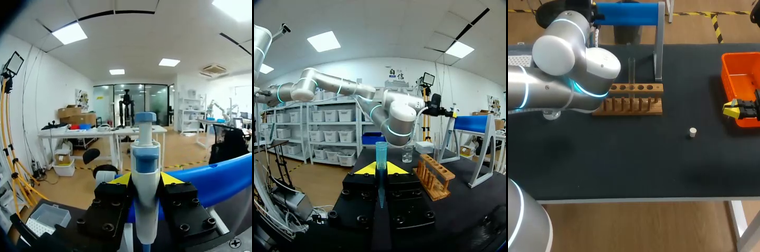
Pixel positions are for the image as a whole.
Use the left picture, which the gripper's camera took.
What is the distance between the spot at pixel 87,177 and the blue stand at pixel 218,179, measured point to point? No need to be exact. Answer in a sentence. The vector from the spot at pixel 87,177 to the blue stand at pixel 218,179 has a length of 1.9 m.
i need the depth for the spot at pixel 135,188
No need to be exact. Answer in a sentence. Along the camera's viewing axis, the spot at pixel 135,188 is 0.1 m out.
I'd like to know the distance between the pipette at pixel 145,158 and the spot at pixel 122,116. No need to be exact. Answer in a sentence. The actual distance between the pipette at pixel 145,158 and the spot at pixel 122,116 is close to 3.0 m.
